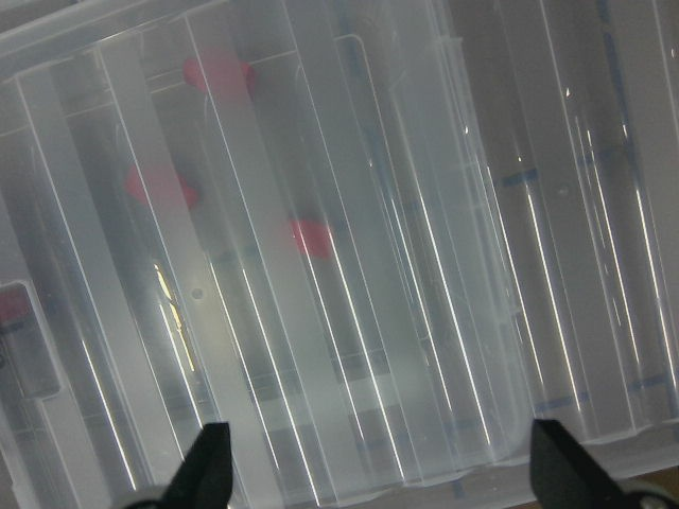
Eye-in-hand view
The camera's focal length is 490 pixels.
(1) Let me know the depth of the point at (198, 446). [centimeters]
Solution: 12.8 centimeters
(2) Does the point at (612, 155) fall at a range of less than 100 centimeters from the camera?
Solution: Yes
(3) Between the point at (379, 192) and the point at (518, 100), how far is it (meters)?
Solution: 0.225 meters
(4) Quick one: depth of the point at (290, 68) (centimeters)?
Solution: 32.3 centimeters
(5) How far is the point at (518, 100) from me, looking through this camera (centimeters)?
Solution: 46.9 centimeters
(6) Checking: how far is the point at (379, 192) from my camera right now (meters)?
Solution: 0.329 meters
